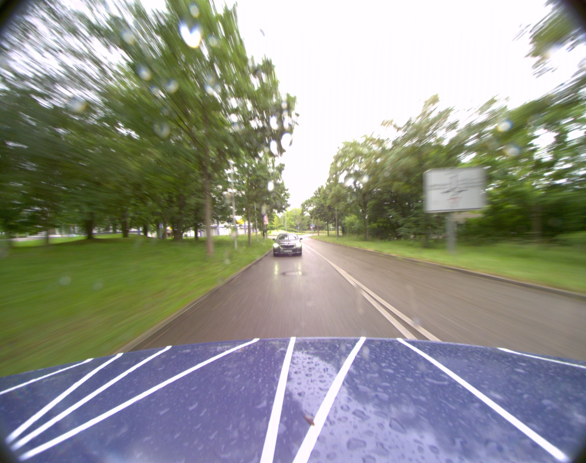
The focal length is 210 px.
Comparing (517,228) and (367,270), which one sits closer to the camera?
(367,270)

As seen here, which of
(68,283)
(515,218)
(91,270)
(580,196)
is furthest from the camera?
(515,218)

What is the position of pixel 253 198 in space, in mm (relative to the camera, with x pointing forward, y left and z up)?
(22494, 4233, 3603)

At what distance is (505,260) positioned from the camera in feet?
25.5

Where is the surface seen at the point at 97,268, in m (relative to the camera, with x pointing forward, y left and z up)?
(7.36, 6.94, -1.33)

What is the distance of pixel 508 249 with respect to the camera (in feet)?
32.7

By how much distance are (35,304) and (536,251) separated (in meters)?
16.5

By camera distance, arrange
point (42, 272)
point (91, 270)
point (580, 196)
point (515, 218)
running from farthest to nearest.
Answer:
1. point (515, 218)
2. point (580, 196)
3. point (91, 270)
4. point (42, 272)

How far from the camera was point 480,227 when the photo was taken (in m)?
19.8

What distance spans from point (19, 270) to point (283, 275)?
301 inches

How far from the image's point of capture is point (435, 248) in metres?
13.6

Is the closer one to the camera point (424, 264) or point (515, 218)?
point (424, 264)

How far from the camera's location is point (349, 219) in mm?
46769

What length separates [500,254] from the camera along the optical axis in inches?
394

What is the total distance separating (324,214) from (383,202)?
11768 mm

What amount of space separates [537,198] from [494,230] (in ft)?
22.4

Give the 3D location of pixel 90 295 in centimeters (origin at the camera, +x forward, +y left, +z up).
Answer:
(483, 473, -149)

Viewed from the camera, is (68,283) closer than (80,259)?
Yes

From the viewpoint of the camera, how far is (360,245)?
1770 cm

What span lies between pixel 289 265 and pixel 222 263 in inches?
124

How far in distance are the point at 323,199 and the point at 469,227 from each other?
20928 mm

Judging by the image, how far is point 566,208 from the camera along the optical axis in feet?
44.4

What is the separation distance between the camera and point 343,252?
14.8 metres
